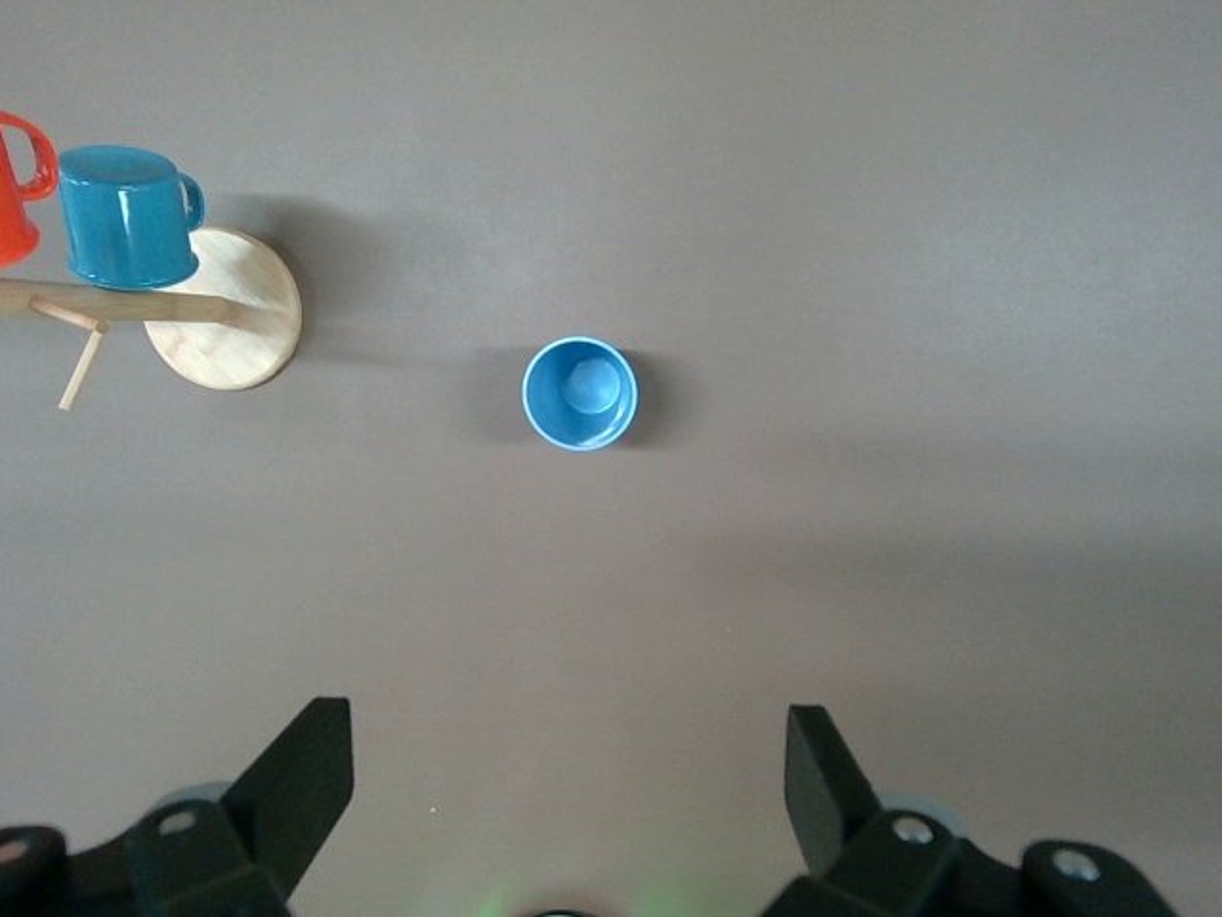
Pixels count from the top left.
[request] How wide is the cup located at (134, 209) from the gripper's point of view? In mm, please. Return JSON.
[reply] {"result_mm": 91}
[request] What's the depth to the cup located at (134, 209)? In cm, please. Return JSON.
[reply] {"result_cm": 45.3}
